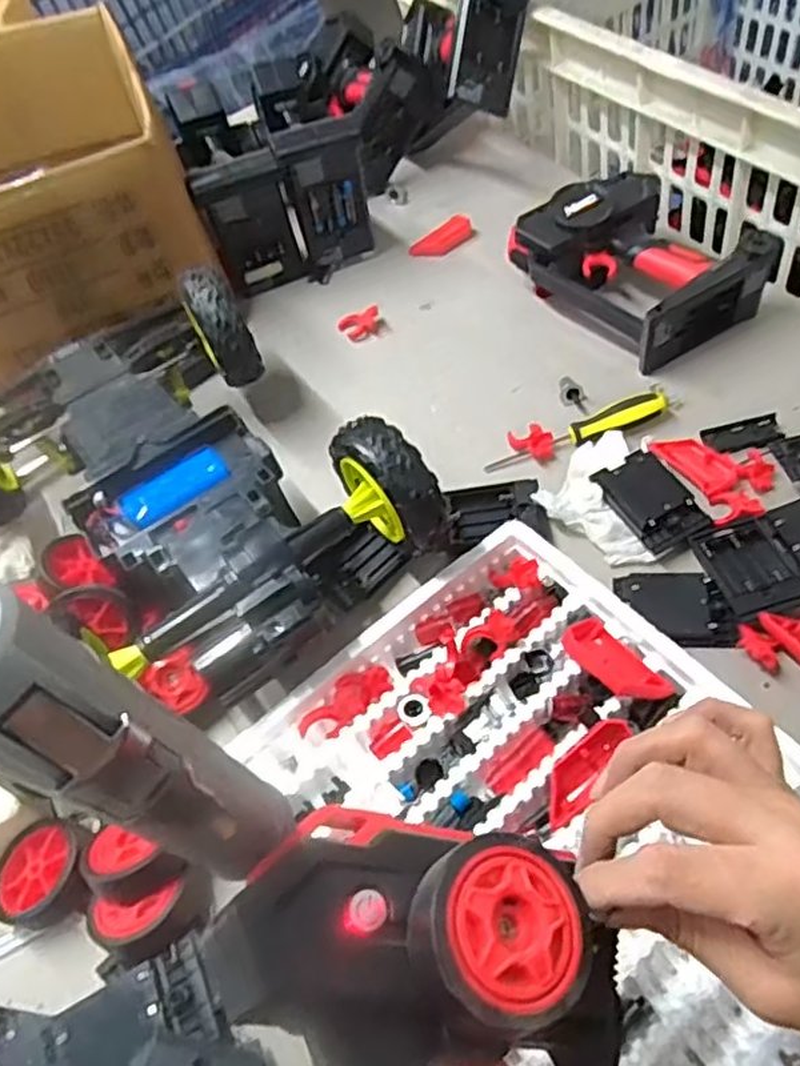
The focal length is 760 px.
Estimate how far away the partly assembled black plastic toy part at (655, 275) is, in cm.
66.7
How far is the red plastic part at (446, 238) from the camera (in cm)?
77.2
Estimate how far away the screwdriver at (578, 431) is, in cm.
60.6
